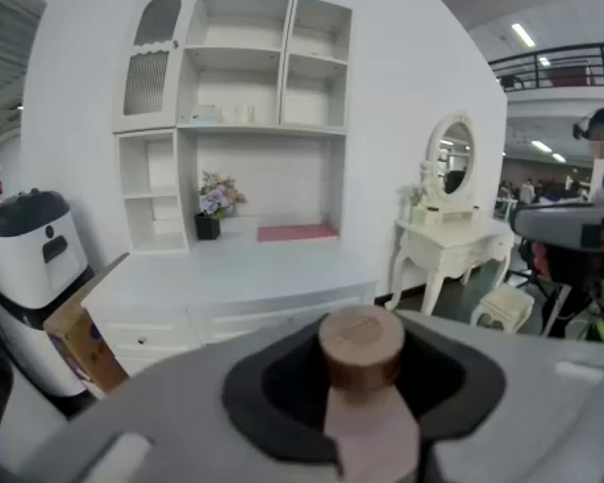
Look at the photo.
What distance separates the surface at x=496, y=88 from the camera? Give it in cm.

99.8

How far away from the viewer does the white table at x=225, y=277 sit? Give it in cm.

75.7

How far into the scene is the surface at x=429, y=234, counting from the camera? Give it in cm.

107.1

Where along the depth axis is the surface at x=462, y=74, counting from the camera? Give it in cm.

93.0

